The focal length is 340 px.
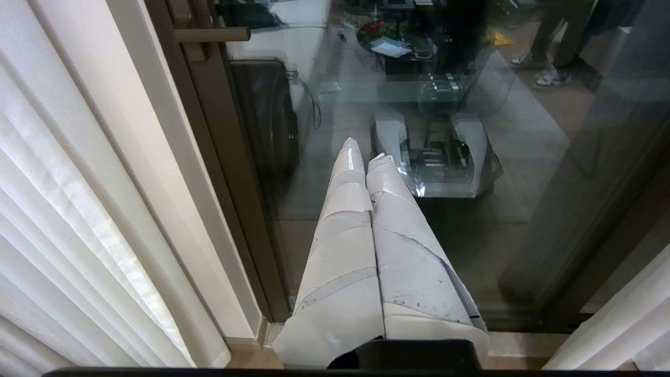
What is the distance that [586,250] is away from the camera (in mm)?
898

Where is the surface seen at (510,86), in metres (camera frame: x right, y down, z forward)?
(0.304, -0.201, 0.597)

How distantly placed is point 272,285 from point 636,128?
98.0 cm

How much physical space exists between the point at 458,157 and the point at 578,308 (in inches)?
29.89

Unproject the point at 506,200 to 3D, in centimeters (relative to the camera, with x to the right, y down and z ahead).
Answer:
(39.6, 0.3, 79.7)

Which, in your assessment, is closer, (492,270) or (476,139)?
(476,139)

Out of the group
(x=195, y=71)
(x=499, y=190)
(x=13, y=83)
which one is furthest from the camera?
(x=499, y=190)

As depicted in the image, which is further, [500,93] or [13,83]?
[500,93]

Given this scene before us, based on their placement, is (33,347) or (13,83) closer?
(13,83)

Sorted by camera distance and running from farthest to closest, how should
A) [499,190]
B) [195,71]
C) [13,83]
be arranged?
[499,190] > [195,71] > [13,83]

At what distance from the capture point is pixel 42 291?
0.644 meters

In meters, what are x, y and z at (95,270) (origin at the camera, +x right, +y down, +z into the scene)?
(-0.445, 0.130, 0.612)

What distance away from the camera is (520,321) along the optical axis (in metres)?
1.172

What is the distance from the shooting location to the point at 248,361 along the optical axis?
3.878 ft

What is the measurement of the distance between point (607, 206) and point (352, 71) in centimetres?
68.5

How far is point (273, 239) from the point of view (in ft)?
3.041

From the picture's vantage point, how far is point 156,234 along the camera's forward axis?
68.6cm

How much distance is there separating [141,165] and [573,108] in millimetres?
798

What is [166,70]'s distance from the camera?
1.835ft

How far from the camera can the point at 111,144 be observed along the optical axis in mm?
572

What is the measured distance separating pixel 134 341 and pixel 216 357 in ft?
1.212

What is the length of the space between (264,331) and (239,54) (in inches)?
39.03

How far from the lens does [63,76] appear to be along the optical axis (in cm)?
45.7
